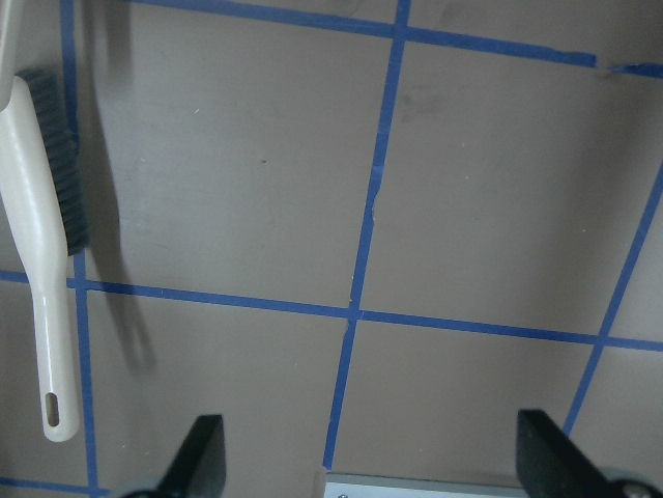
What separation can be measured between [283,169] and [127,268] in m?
0.163

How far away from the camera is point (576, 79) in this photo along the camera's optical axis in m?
0.369

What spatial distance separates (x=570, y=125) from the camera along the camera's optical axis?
0.381m

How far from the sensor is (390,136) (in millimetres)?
382

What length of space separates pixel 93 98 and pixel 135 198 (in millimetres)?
82

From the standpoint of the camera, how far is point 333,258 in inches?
16.47

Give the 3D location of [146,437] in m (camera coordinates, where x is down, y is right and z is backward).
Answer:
(0.194, -0.194, -0.484)

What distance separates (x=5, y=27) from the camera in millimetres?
280

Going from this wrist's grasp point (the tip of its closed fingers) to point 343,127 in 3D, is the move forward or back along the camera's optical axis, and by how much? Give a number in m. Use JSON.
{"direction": "forward", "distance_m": 0.219}

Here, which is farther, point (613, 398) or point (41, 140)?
point (613, 398)

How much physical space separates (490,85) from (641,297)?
0.244 meters

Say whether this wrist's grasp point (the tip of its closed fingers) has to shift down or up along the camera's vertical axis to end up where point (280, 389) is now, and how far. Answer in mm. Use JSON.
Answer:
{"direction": "down", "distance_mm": 80}

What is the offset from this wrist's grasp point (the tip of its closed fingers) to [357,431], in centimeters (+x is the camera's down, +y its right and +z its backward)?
(12.8, 1.0, -32.6)

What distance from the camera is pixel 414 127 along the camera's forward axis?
38.0 cm

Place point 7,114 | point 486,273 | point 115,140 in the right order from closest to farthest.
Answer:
point 7,114 → point 115,140 → point 486,273

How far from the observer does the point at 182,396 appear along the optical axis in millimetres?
467

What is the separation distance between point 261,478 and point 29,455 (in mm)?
240

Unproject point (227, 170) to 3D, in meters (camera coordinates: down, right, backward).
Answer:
(-0.061, -0.090, -0.390)

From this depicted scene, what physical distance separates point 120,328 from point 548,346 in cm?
40.0

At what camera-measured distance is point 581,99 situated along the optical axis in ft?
1.226

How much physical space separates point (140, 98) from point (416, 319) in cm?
29.8

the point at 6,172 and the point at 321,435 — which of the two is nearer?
the point at 6,172

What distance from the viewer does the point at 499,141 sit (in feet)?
1.262

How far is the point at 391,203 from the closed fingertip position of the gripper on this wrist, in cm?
26.2

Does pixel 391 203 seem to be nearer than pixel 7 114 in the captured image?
No

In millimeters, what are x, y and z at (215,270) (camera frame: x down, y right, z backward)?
(22, -107, -421)

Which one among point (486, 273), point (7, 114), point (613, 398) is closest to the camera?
point (7, 114)
